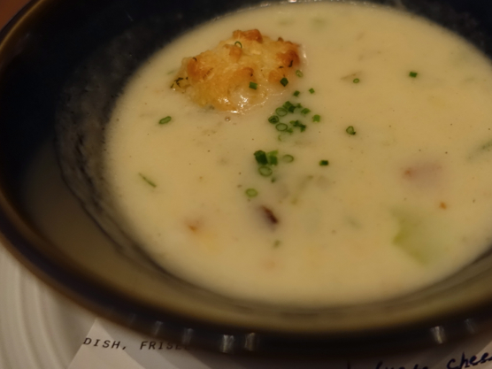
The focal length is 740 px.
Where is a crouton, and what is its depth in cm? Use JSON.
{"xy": [239, 72], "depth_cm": 22.7}
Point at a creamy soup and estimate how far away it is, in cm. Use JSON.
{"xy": [325, 161], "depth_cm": 20.9}
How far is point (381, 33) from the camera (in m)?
0.26
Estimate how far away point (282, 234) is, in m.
0.19
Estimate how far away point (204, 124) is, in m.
0.22
